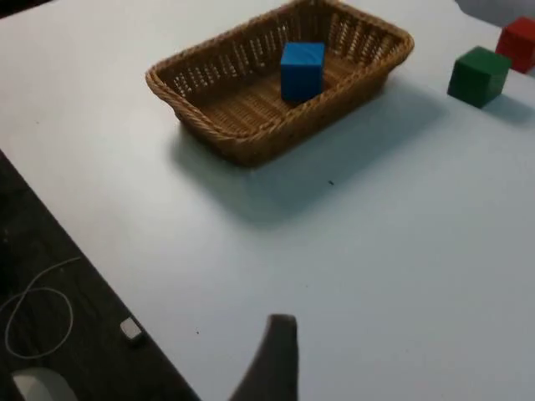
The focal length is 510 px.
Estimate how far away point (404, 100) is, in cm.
65.3
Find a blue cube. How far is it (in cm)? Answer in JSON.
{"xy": [302, 71], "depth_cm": 61.0}
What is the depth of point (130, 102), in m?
0.672
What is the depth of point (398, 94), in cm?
66.2
